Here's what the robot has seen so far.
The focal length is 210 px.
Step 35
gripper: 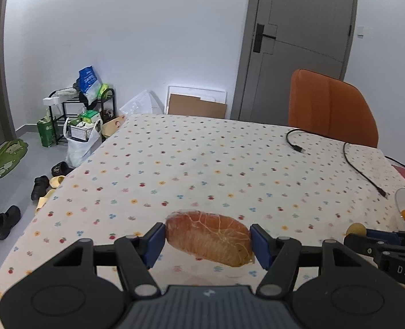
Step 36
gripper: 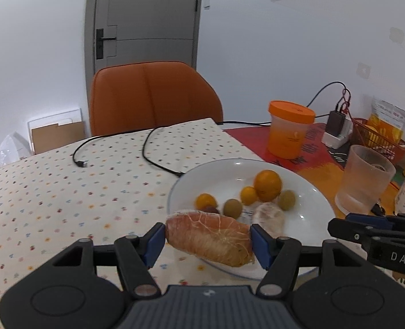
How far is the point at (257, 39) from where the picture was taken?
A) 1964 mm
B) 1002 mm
B
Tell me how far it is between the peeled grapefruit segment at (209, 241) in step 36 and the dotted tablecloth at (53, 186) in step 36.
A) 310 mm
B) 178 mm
A
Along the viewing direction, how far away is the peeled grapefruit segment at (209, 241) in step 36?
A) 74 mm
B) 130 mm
B
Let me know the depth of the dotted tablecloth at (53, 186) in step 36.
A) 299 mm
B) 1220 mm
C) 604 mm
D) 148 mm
A
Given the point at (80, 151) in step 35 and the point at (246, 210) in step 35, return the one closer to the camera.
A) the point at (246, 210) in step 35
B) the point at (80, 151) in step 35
A
